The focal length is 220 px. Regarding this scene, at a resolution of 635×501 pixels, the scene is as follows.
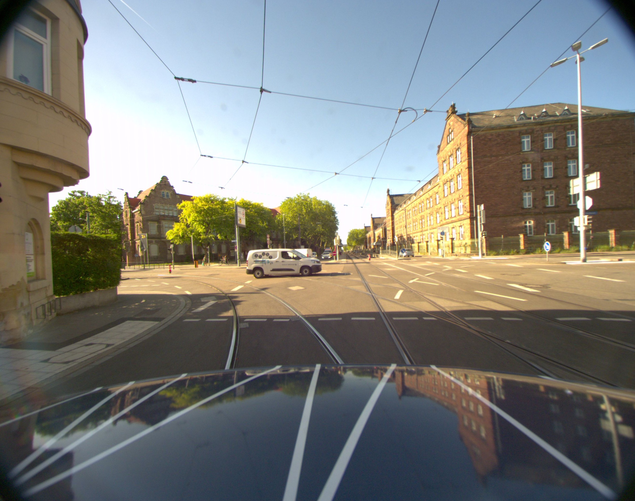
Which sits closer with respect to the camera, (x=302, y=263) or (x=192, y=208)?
(x=302, y=263)

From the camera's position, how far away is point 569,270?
1233cm

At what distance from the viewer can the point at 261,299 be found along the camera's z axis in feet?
27.2

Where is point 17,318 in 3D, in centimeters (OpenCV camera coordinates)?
(-597, 130, 441)

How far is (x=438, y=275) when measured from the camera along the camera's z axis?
12466mm

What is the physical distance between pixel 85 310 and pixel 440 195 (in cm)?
4881

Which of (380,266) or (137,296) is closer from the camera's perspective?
(137,296)

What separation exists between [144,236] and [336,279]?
4502 centimetres

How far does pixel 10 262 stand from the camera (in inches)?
172

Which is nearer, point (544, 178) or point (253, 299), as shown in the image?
point (253, 299)

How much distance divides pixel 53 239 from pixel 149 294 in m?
4.99

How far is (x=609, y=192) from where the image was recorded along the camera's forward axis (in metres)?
28.5

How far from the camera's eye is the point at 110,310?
7310 mm

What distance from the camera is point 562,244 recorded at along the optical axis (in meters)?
29.2

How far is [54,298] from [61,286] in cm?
32

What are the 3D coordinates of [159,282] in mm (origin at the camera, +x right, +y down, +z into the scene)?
(-10933, 2054, 15328)

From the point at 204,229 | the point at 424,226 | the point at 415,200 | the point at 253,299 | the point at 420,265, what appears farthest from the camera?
the point at 415,200

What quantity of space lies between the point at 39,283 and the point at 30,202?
2.09 metres

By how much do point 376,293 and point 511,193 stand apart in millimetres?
33591

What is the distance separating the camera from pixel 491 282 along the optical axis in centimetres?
946

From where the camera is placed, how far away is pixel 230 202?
43915 mm

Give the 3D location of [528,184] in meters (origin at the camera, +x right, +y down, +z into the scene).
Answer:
(27.92, -9.18, 29.70)

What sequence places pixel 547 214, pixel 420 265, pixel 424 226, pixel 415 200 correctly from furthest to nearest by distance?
1. pixel 415 200
2. pixel 424 226
3. pixel 547 214
4. pixel 420 265
